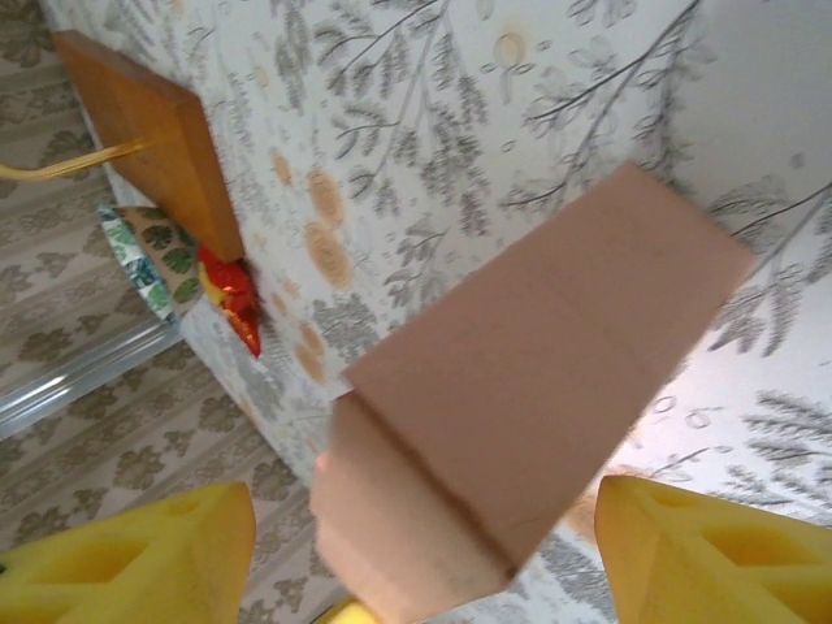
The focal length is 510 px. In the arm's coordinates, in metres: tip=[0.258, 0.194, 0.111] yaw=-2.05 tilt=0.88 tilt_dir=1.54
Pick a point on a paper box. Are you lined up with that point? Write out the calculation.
Paper box: at (484, 415)
Where the gripper would land, going straight down: (426, 505)
Gap right in the picture: about 0.001 m
Gap up in the picture: about 0.016 m
Picture right, in the arm's axes = (cos(yaw), sin(yaw)) = (cos(-2.05), sin(-2.05)) = (-0.461, -0.887)
Picture up, in the arm's axes = (-sin(yaw), cos(yaw)) = (0.887, -0.461)
Move = gap right * picture right + gap up * picture up = 0.001 * (-0.461, -0.887) + 0.016 * (0.887, -0.461) = (0.014, -0.008) m
New position = tip + move = (0.258, 0.194) + (0.014, -0.008) = (0.272, 0.186) m
Distance to move = sqrt(0.014^2 + (-0.008)^2) = 0.016 m
Lined up (within 0.02 m)? 0.016 < 0.02, so yes
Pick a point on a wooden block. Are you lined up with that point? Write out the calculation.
Wooden block: at (131, 103)
Where the gripper would land, going straight down: (426, 505)
Gap right in the picture: about -0.361 m
Gap up in the picture: about -0.048 m (measured parallel to the ground, though from here the point appears above the landing spot)
Picture right, in the arm's axes = (cos(yaw), sin(yaw)) = (cos(-2.05), sin(-2.05)) = (-0.461, -0.887)
Picture up, in the arm's axes = (-sin(yaw), cos(yaw)) = (0.887, -0.461)
Move = gap right * picture right + gap up * picture up = -0.361 * (-0.461, -0.887) + (-0.048) * (0.887, -0.461) = (0.124, 0.342) m
New position = tip + move = (0.258, 0.194) + (0.124, 0.342) = (0.382, 0.536) m
Distance to move = sqrt(0.124^2 + 0.342^2) = 0.364 m
Lined up (within 0.02 m)? 0.364 >= 0.02, so no
